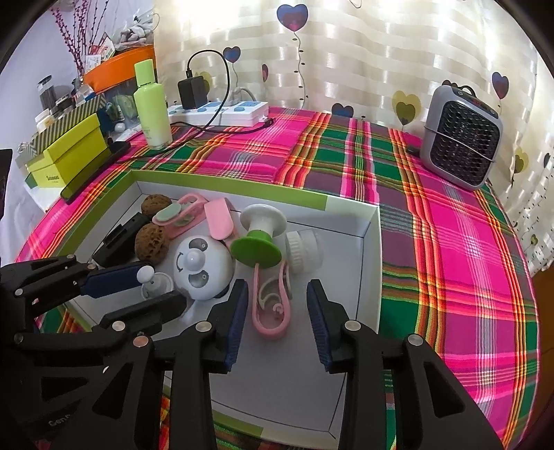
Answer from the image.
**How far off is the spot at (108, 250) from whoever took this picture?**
13.4 cm.

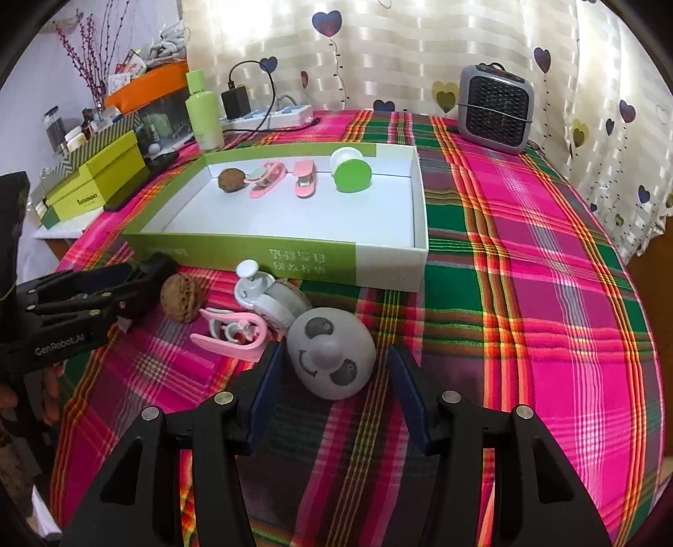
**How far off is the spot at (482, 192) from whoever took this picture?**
22.1 cm.

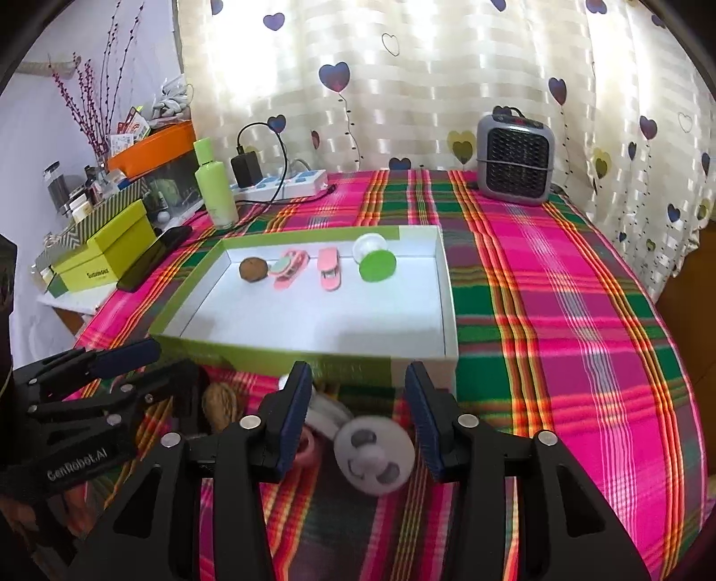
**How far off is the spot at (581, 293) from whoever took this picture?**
20.0 cm.

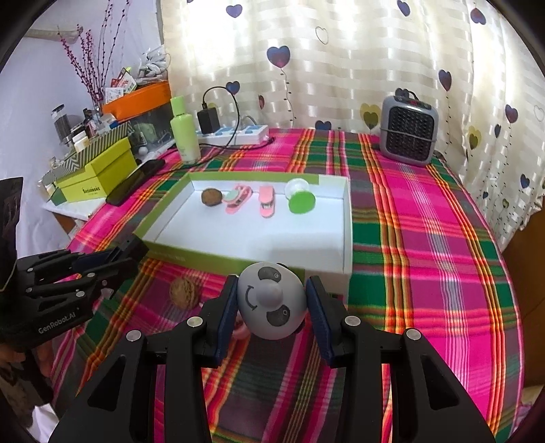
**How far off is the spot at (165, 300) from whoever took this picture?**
19.1 cm.

